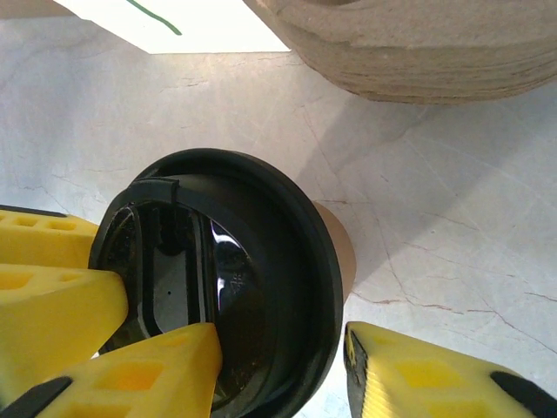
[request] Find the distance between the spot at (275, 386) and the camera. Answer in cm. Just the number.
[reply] 9
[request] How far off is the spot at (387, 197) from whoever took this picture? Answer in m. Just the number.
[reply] 0.17
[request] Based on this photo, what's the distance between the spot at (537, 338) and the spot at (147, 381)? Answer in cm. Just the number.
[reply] 16
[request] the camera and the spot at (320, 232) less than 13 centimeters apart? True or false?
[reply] true
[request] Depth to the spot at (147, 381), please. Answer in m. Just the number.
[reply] 0.07
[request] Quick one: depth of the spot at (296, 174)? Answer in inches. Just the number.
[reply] 8
